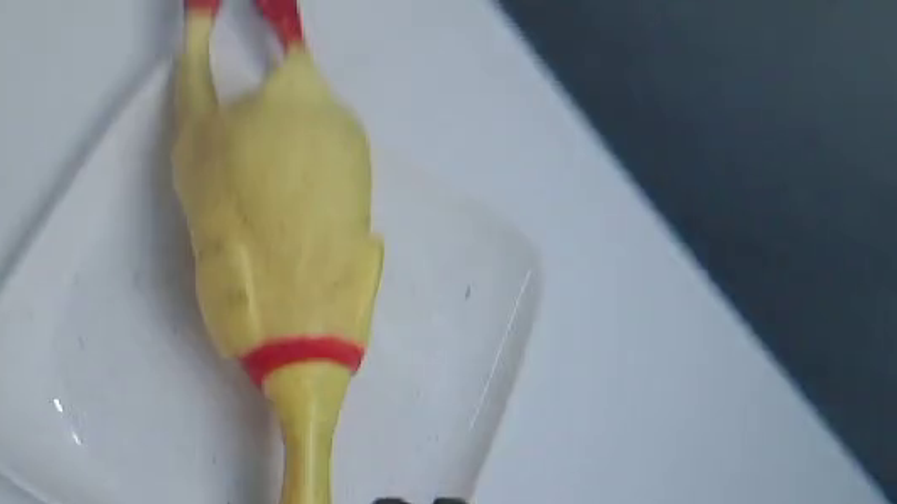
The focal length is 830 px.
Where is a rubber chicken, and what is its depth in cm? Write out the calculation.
Position in the image: (285, 236)
Opposite edges: (205, 324), (378, 292)
Apparent size = √((378 - 205)² + (324 - 292)²) = 176 px
Physical size ≈ 7.4 cm
Depth = focal length · physical size / apparent size = 830 · 7.4 / 176 = 34.9 cm
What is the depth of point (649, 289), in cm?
49.5
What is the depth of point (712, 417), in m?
0.486
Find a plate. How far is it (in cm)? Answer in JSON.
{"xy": [75, 388], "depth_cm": 37.4}
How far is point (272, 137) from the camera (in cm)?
34.8
